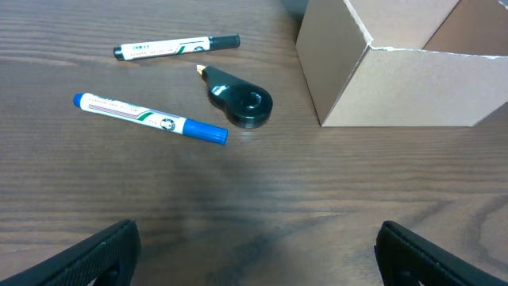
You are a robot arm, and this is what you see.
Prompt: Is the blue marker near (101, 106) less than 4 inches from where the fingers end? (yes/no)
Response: No.

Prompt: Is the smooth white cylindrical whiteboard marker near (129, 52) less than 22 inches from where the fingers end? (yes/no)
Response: Yes.

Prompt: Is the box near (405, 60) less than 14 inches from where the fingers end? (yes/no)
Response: Yes.

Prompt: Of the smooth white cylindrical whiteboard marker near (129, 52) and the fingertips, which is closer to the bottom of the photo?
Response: The fingertips.

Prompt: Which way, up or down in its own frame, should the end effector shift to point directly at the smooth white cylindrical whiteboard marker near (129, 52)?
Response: Up.

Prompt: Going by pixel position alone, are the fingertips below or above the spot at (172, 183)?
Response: Below.

